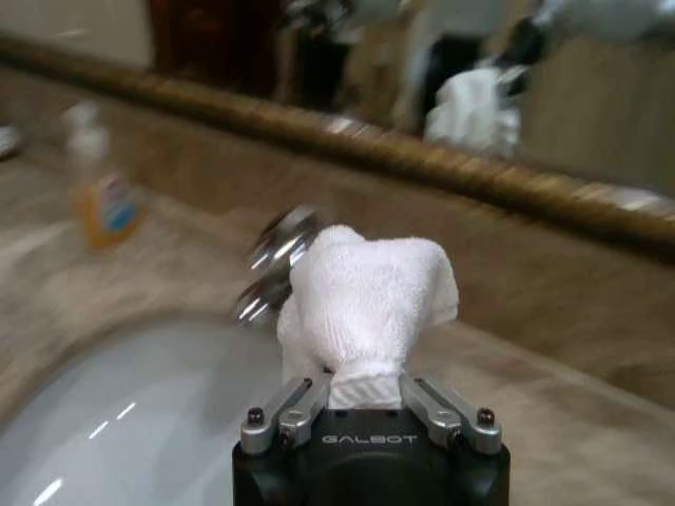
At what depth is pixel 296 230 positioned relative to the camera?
1.163ft

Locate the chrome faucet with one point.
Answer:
[276, 263]

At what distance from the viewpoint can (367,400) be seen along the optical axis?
150 millimetres

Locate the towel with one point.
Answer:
(366, 298)
